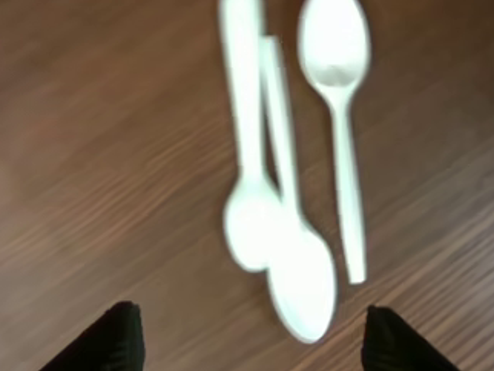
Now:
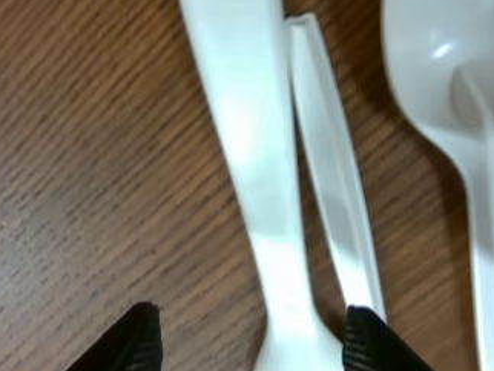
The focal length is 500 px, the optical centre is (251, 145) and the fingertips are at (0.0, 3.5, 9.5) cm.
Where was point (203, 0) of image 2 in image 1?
[230, 28]
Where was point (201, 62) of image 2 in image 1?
[226, 53]
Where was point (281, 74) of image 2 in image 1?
[259, 60]
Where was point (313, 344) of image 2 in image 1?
[262, 182]
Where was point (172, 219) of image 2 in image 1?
[201, 119]
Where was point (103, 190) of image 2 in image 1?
[171, 104]
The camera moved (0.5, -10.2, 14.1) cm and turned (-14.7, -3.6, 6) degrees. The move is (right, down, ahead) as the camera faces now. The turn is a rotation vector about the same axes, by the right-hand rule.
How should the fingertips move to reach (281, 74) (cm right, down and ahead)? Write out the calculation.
Match in image 1: (259, 60)
Lens distortion: small
With the camera's turn undone = (259, 60) rotated by (14.7, 3.6, -6) degrees = (276, -84)
Parallax in y = -84 − 74 = -158 px
Pixels from centre = -84 − 145 = -229 px
Depth = (focal length × move down − pixels from centre × move ahead) / parallax = (500 × (-10.2) − (-229) × 14.1) / (-158) = (-5100 − (-3228.9)) / (-158) = -1871.1 / (-158) = 11.8 cm
Right of the camera = (x − centre x) × depth / focal length = (281 − 251) × 11.8 / 500 = 0.7 cm
Down from the camera = (y − centre y) × depth / focal length = (74 − 145) × 11.8 / 500 = -1.7 cm
From the fingertips = (right, down, depth) − fingertips = (0.7, -1.7, 11.8) − (0.0, 3.5, 9.5) = (0.7, -5.2, 2.3) cm
Between the fingers? no
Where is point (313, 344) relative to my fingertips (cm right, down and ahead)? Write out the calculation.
Match in image 1: (262, 182)
Lens distortion: small
With the camera's turn undone = (262, 182) rotated by (14.7, 3.6, -6) degrees = (291, 50)
Parallax in y = 50 − 344 = -294 px
Pixels from centre = 50 − 145 = -95 px
Depth = (focal length × move down − pixels from centre × move ahead) / parallax = (500 × (-10.2) − (-95) × 14.1) / (-294) = (-5100 − (-1339.5)) / (-294) = -3760.5 / (-294) = 12.8 cm
Right of the camera = (x − centre x) × depth / focal length = (313 − 251) × 12.8 / 500 = 1.6 cm
Down from the camera = (y − centre y) × depth / focal length = (344 − 145) × 12.8 / 500 = 5.1 cm
From the fingertips = (right, down, depth) − fingertips = (1.6, 5.1, 12.8) − (0.0, 3.5, 9.5) = (1.6, 1.6, 3.3) cm
Between the fingers? no
